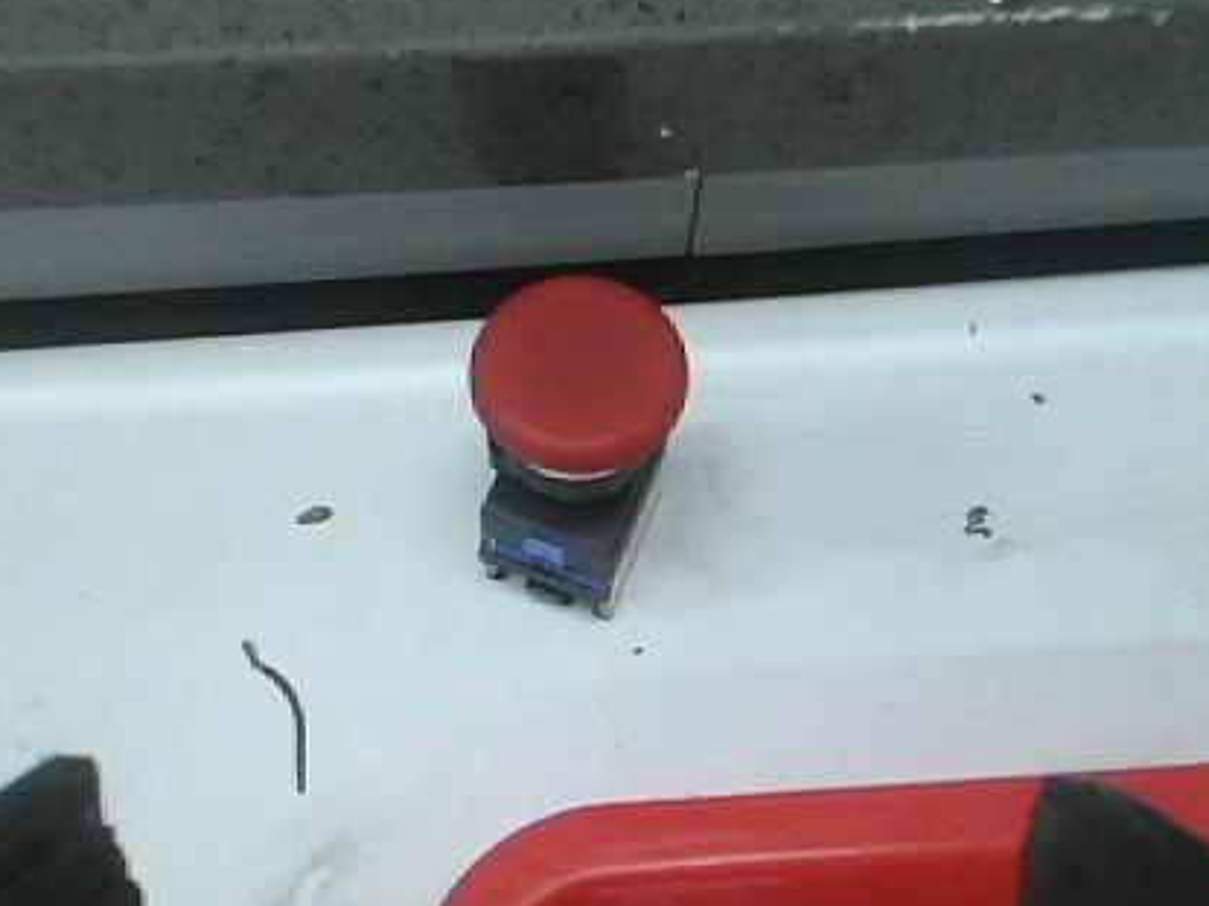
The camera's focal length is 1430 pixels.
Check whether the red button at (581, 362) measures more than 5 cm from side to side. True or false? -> False.
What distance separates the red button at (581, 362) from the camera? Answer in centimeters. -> 24.4 cm.
